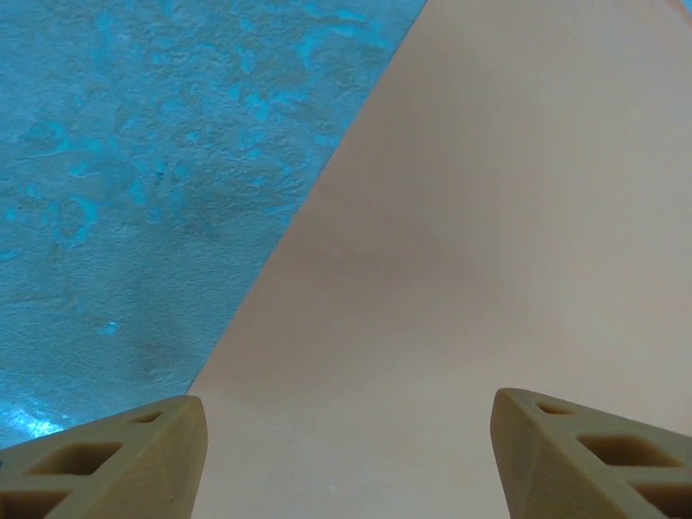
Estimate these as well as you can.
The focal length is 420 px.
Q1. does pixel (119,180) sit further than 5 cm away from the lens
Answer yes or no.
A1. Yes

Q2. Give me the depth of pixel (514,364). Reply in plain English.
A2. About 13.6 cm from the camera.

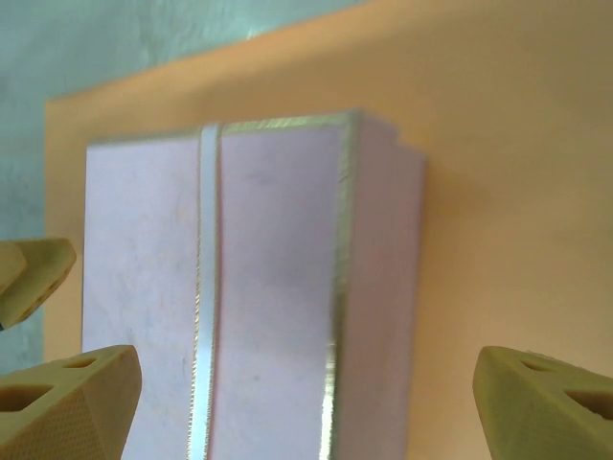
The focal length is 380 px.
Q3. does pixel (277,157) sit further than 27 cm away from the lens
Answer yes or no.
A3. No

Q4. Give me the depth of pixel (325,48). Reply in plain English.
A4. About 18.5 cm from the camera.

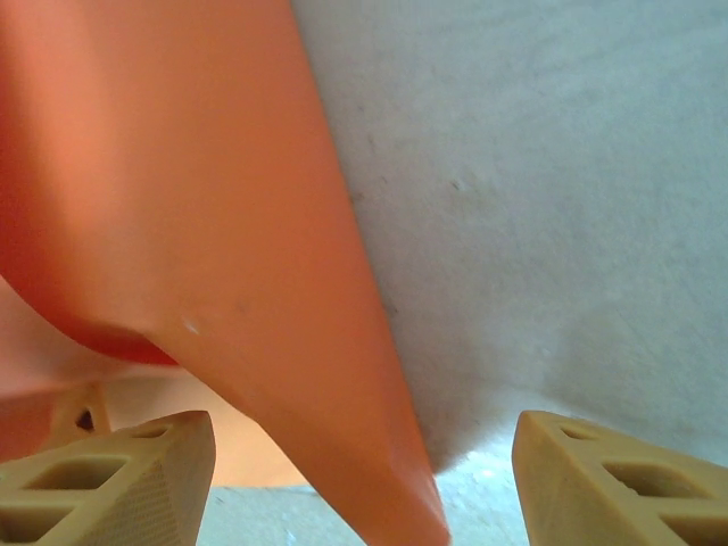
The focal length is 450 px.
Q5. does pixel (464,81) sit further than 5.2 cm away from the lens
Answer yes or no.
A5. Yes

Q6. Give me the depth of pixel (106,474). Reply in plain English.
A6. About 7.3 cm from the camera.

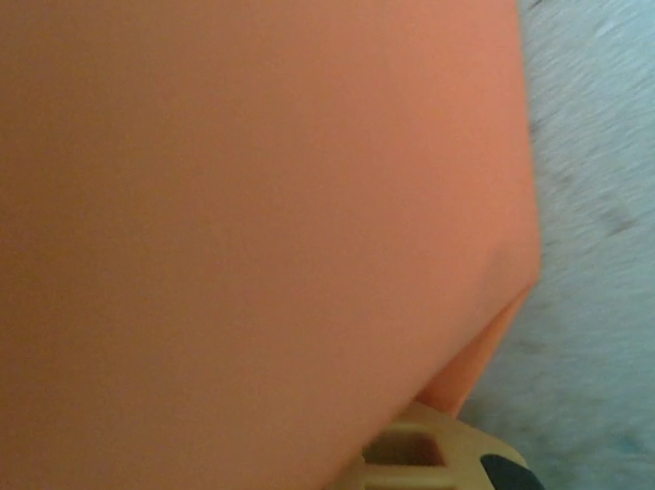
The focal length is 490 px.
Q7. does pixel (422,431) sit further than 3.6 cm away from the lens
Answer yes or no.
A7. Yes

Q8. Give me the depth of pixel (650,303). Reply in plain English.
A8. About 6.2 cm from the camera.

